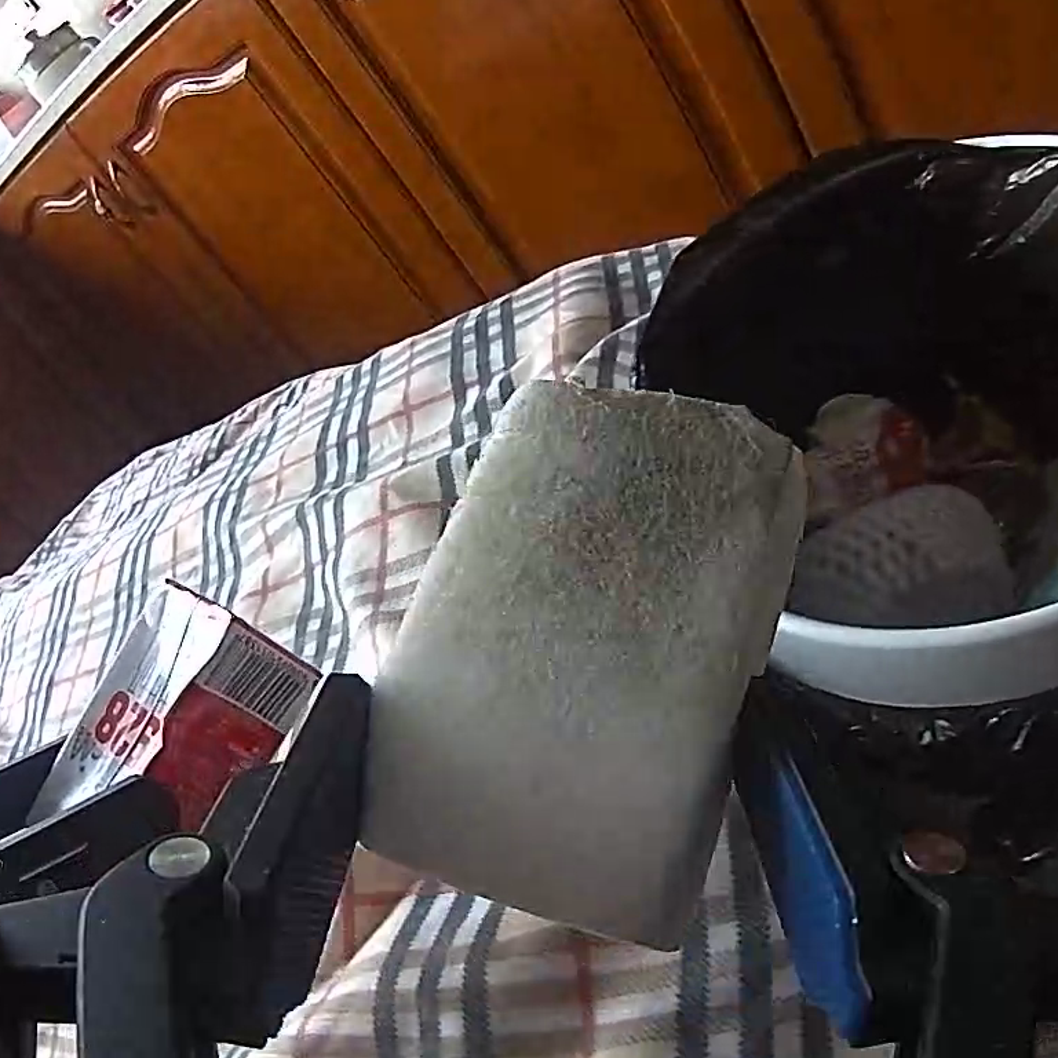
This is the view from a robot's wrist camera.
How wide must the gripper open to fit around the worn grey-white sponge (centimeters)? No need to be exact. 5 cm wide.
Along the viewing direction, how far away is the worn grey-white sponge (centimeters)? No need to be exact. Estimated at 11 cm.
